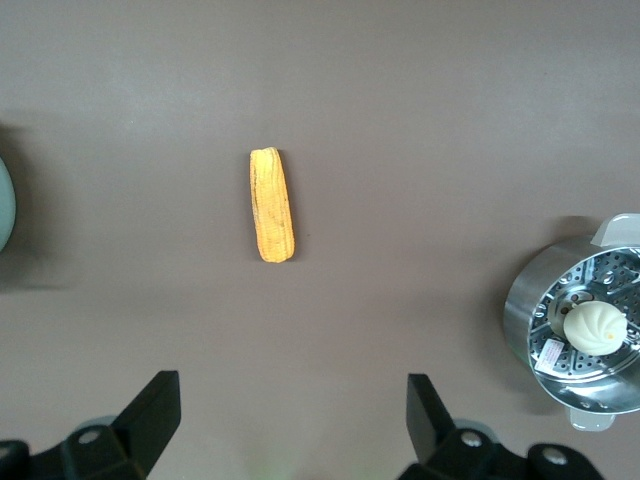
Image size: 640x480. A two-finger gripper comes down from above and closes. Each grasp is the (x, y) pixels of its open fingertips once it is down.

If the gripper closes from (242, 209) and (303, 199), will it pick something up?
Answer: Yes

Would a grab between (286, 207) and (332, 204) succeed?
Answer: No

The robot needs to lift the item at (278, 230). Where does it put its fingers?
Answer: [[248, 207], [297, 201]]

